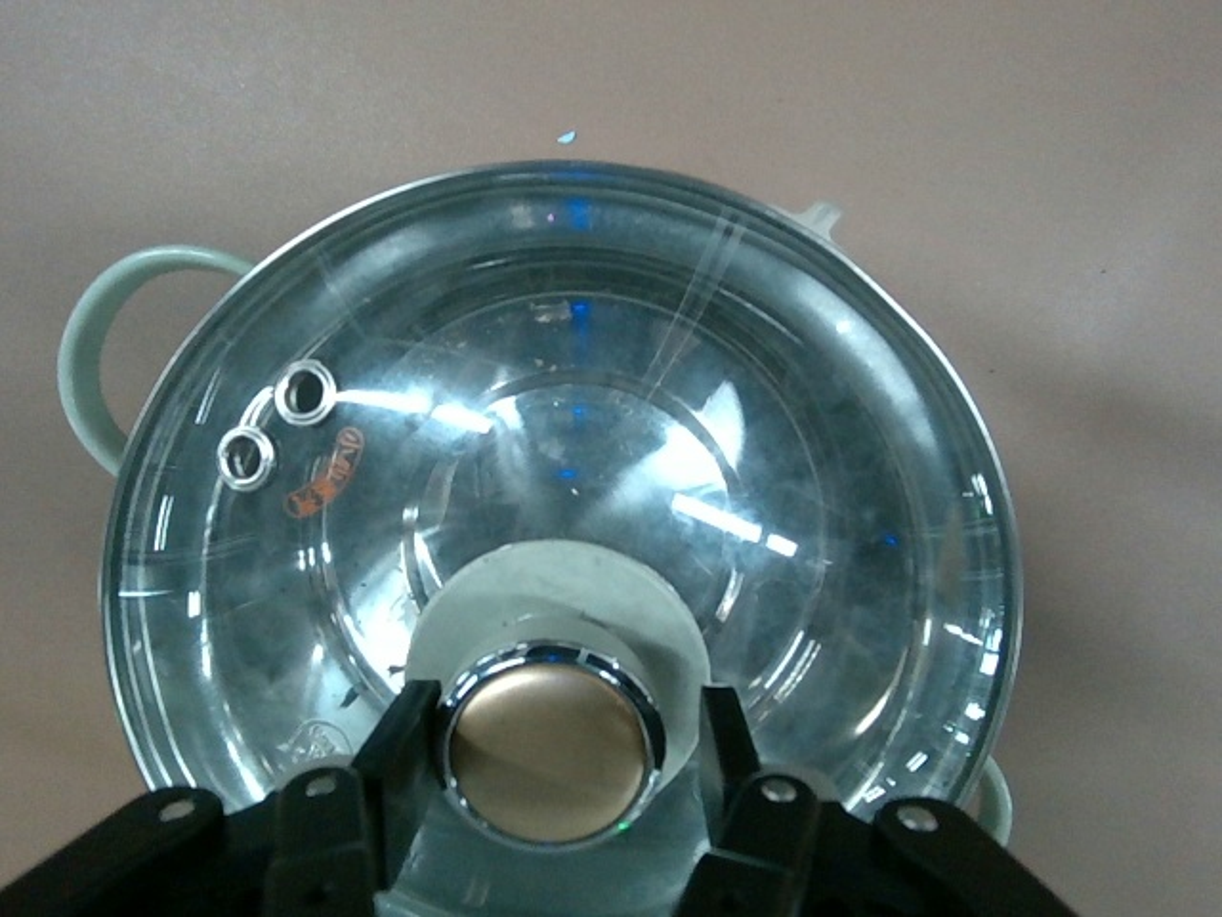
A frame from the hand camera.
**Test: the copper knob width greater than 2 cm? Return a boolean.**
true

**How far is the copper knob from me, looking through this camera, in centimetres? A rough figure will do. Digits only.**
14

